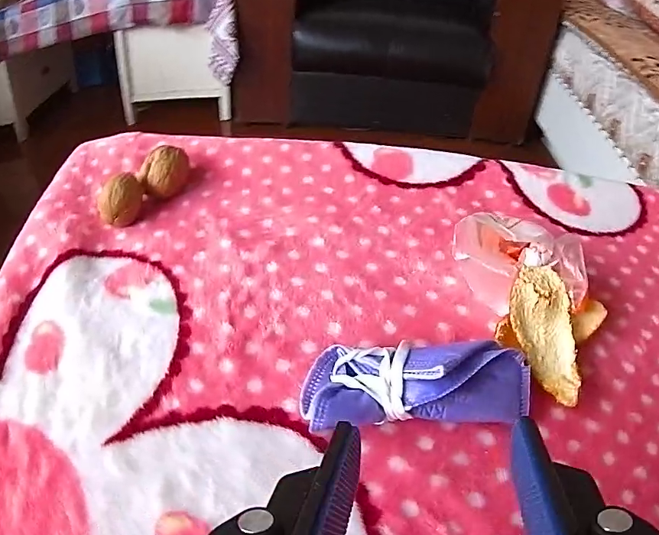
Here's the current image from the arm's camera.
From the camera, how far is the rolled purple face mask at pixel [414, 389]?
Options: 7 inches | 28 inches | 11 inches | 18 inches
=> 7 inches
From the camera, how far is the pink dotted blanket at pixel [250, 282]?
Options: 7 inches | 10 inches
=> 10 inches
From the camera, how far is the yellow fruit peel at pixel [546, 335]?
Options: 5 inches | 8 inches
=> 8 inches
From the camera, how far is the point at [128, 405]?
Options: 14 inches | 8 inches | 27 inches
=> 8 inches
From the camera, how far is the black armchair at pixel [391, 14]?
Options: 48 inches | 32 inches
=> 48 inches
